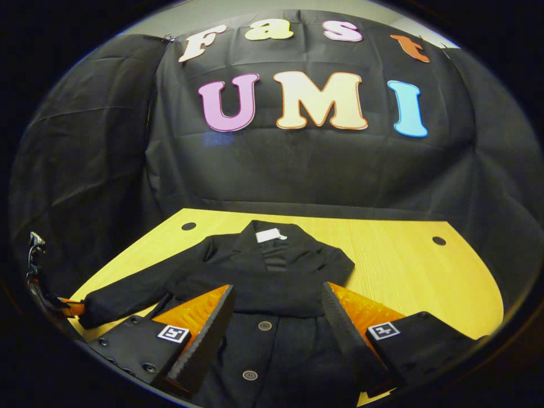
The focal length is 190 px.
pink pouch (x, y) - no pink pouch in this image
